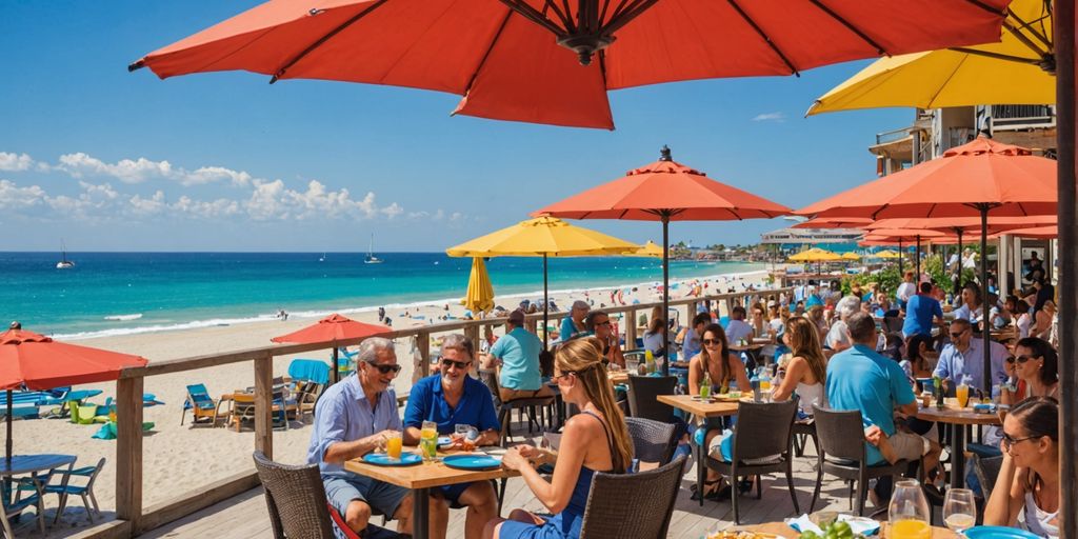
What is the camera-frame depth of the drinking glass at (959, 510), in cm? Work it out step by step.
Opposite edges: (959, 488), (959, 532)
Physical size across the line of sight ~ 14.5 cm
Size in the image = 532 - 488 = 44 px
Focal length ~ 800 px
Depth = focal length * physical size / size in the image = 800 * 14.5 / 44 = 263.6 cm
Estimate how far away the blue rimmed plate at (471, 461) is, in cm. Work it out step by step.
Opposite edges: (442, 462), (501, 462)
Physical size across the line of sight ~ 29.1 cm
Size in the image = 501 - 442 = 59 px
Depth = focal length * physical size / size in the image = 800 * 29.1 / 59 = 394.6 cm
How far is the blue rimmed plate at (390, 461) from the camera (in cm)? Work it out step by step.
Opposite edges: (361, 459), (422, 459)
Physical size across the line of sight ~ 30.4 cm
Size in the image = 422 - 361 = 61 px
Depth = focal length * physical size / size in the image = 800 * 30.4 / 61 = 398.7 cm
